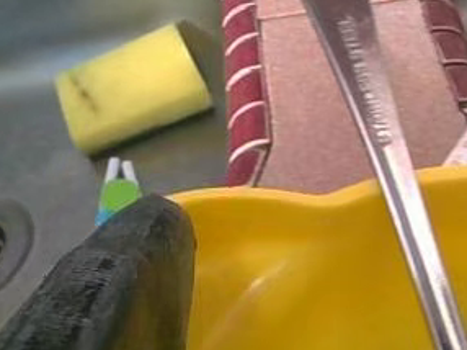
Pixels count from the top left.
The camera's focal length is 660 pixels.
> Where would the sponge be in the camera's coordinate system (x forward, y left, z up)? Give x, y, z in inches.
[16.8, 4.1, 2.8]
